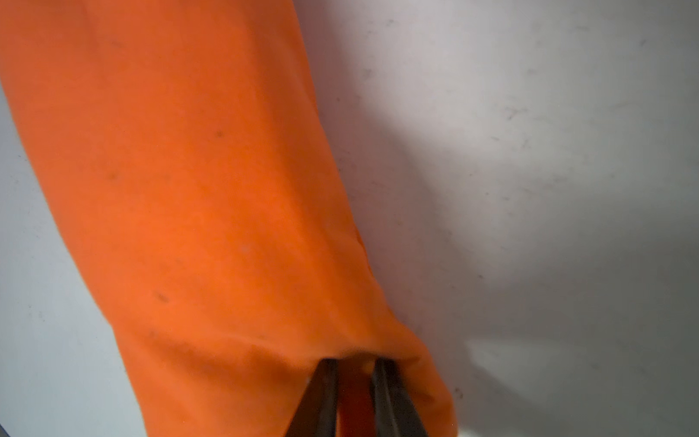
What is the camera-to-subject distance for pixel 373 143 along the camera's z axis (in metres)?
0.102

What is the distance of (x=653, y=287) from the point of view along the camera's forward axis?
3.16 inches

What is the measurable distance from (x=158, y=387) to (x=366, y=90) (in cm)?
13.0

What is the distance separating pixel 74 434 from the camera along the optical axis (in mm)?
195

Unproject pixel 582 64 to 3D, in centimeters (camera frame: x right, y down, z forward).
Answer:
(6.7, -4.1, 8.1)

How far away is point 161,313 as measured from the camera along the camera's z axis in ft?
0.329

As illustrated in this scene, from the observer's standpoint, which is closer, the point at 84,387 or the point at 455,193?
the point at 455,193

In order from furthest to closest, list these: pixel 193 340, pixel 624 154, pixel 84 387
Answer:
pixel 84 387 → pixel 193 340 → pixel 624 154

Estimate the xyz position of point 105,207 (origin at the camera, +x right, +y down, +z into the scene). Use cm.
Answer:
(-7.8, -0.3, 9.3)

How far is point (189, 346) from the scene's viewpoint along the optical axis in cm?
10.3

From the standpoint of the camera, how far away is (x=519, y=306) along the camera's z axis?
93 millimetres

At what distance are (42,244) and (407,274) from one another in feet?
0.789

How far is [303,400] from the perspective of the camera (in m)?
0.076

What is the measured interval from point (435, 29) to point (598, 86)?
50 millimetres

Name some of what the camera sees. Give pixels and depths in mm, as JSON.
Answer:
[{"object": "rolled orange shorts", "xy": [189, 175], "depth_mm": 80}]

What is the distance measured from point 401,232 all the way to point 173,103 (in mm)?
78

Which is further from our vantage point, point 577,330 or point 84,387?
point 84,387

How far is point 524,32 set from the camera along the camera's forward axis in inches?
3.34
